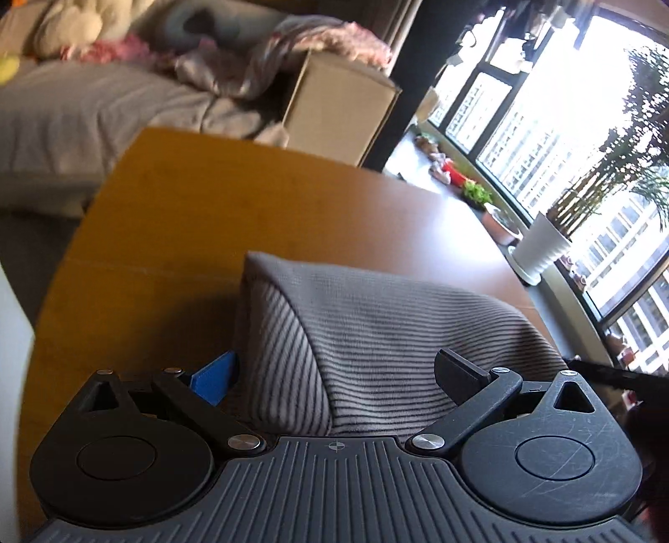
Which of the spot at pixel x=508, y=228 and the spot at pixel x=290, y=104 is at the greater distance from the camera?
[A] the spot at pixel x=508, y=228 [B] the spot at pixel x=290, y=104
A

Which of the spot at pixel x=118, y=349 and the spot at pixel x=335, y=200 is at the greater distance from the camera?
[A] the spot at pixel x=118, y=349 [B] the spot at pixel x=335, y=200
B

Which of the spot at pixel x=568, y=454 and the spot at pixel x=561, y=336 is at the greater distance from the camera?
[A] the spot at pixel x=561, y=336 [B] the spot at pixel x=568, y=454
A

